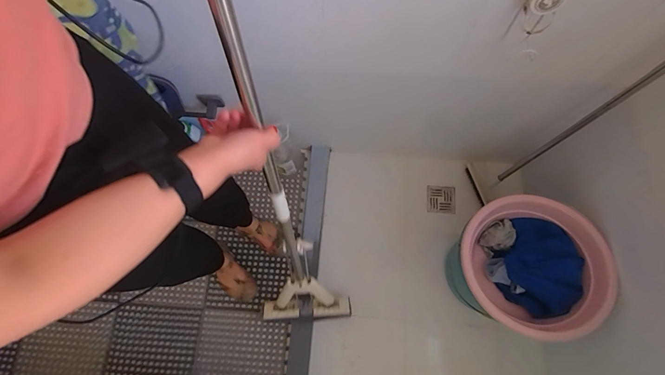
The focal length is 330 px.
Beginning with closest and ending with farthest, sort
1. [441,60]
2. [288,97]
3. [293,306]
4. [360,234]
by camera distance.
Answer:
[441,60] → [288,97] → [293,306] → [360,234]

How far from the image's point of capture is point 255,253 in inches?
46.69

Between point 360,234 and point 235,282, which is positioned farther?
point 360,234

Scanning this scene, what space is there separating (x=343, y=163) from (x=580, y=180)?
76.1cm

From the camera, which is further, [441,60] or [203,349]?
[203,349]

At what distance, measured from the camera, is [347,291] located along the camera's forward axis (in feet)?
3.728

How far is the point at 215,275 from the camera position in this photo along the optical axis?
3.772 ft

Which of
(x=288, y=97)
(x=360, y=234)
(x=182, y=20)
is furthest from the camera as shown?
(x=360, y=234)

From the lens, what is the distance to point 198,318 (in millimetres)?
1124

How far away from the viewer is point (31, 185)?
11.20 inches

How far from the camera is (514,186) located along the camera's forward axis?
3.871 feet

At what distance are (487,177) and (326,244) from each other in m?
0.651

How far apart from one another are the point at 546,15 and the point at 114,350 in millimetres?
1473

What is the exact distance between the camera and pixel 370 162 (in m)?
1.301

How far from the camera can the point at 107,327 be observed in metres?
1.119

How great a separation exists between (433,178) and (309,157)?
0.487m

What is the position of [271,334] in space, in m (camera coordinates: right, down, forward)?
(-0.200, 0.485, 1.101)

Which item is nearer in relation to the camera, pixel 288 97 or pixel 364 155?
pixel 288 97

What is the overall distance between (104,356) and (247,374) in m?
0.480

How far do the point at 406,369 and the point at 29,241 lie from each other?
3.624 feet

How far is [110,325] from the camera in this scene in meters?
1.121

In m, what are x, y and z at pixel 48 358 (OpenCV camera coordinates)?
(-0.955, 0.571, 1.117)

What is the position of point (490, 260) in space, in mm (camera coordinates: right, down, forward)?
(449, 208, 947)
